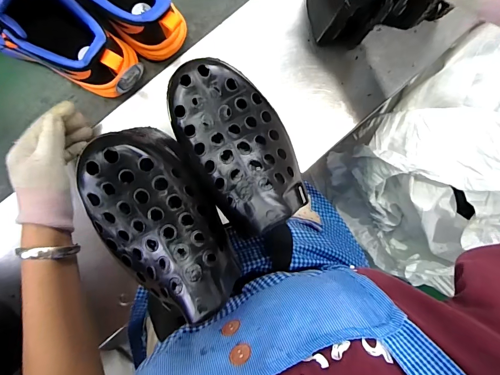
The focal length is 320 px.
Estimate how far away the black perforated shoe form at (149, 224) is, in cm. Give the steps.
Endpoints: (104, 134), (211, 315)
Physical size ≈ 14.9 cm
Size in the image = sqrt((211 - 104)^2 + (315 - 134)^2) = 210 px
Distance from the camera = focal length * physical size / size in the image = 320 * 14.9 / 210 = 22.7 cm
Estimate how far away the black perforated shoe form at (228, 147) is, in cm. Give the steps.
Endpoints: (188, 61), (281, 222)
Physical size ≈ 14.0 cm
Size in the image = sqrt((281 - 188)^2 + (222 - 61)^2) = 186 px
Distance from the camera = focal length * physical size / size in the image = 320 * 14.0 / 186 = 24.1 cm
